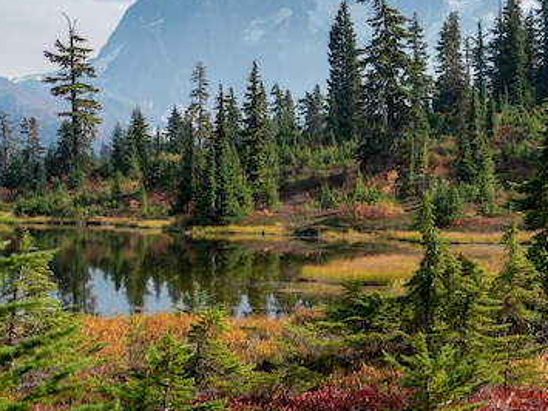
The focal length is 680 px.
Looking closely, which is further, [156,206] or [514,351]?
[156,206]

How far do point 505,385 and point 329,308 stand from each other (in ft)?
15.0

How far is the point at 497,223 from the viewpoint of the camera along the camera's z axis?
1989 inches

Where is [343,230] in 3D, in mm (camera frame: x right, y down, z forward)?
(5617, 2039, 54554)

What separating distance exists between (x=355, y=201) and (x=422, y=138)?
1582cm

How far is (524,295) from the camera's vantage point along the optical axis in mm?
12589

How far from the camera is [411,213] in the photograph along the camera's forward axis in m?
57.9

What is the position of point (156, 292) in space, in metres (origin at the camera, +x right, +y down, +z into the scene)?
(-5.51, 4.10, 33.03)

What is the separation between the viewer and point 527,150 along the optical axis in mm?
66690

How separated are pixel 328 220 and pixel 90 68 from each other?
1197 inches

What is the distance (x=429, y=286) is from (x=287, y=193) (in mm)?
62261

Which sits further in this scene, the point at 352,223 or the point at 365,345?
the point at 352,223

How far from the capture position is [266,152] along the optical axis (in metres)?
72.8

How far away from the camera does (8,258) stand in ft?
9.94

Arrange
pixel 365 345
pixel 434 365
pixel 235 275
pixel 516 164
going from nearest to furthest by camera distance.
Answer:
pixel 434 365
pixel 365 345
pixel 235 275
pixel 516 164

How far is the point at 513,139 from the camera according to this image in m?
70.0

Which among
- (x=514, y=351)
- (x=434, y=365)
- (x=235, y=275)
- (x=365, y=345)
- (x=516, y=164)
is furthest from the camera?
(x=516, y=164)

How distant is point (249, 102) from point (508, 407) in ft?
214

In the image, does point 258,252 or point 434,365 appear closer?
point 434,365

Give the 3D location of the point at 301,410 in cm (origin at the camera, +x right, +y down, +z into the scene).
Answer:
(41, 289, 981)

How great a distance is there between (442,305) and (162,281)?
26633 mm

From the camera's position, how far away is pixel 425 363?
419cm

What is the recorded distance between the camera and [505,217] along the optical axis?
52.8 metres
